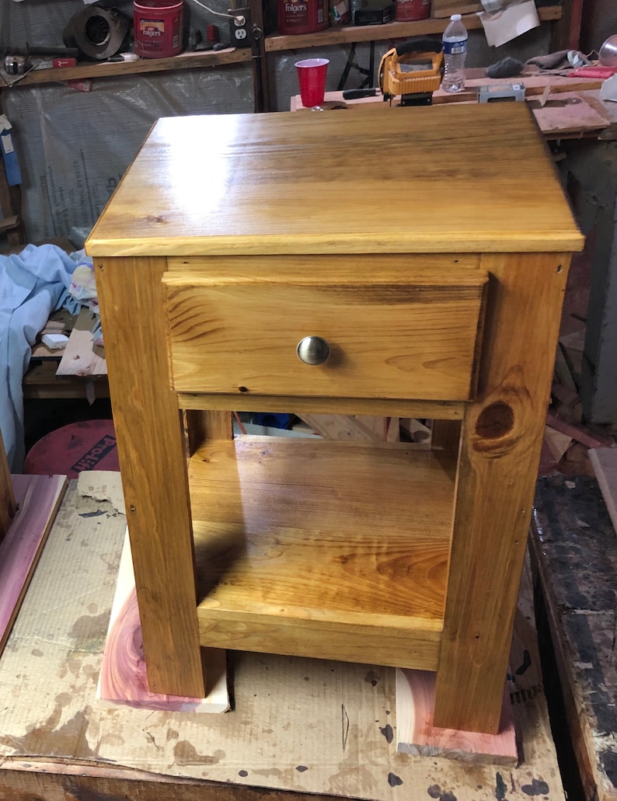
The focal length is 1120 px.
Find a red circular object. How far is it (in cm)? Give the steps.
Pixel: (74, 450)
Endpoints: (24, 463), (114, 440)
Size in the image = √((114 − 24)² + (463 − 440)²) = 93 px
Real size ≈ 21.1 cm
Depth = focal length × real size ÷ size in the image = 1120 × 21.1 ÷ 93 = 254.1 cm
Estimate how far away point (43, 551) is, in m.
2.028
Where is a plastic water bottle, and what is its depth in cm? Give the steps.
Pixel: (454, 54)
Endpoints: (453, 92), (456, 14)
Size in the image = √((456 − 453)² + (92 − 14)²) = 78 px
Real size ≈ 18.9 cm
Depth = focal length × real size ÷ size in the image = 1120 × 18.9 ÷ 78 = 271.4 cm
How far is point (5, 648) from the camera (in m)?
1.884
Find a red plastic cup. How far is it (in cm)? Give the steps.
Pixel: (311, 80)
Endpoints: (311, 107), (312, 58)
Size in the image = √((312 − 311)² + (107 − 58)²) = 49 px
Real size ≈ 11.8 cm
Depth = focal length × real size ÷ size in the image = 1120 × 11.8 ÷ 49 = 269.7 cm
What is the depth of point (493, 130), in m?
1.704
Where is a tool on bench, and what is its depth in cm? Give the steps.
Pixel: (412, 71)
Endpoints: (389, 101), (436, 40)
Size in the image = √((436 − 389)² + (101 − 40)²) = 77 px
Real size ≈ 17.3 cm
Depth = focal length × real size ÷ size in the image = 1120 × 17.3 ÷ 77 = 251.6 cm
